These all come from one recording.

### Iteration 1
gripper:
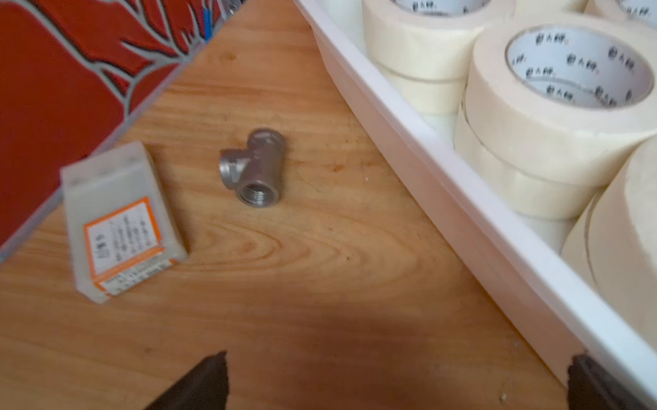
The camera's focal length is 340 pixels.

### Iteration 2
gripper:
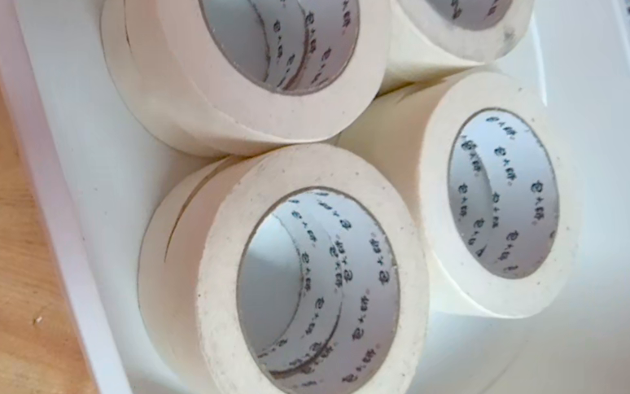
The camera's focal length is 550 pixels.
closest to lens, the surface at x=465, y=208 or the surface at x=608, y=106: surface at x=465, y=208
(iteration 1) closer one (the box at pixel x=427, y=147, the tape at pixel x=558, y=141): box
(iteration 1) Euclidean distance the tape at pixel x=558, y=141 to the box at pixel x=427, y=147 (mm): 80
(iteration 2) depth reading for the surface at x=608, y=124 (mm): 369
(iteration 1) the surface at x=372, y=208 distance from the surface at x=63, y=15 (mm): 287
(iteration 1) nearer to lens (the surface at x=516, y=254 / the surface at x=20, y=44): surface at x=516, y=254
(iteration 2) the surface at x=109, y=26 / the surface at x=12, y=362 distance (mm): 146
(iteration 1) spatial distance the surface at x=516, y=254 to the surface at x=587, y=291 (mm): 21
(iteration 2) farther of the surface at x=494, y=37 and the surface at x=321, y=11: surface at x=494, y=37
